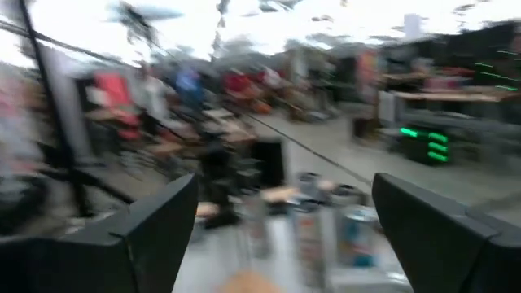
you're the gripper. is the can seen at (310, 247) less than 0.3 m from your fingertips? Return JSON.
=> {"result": false}
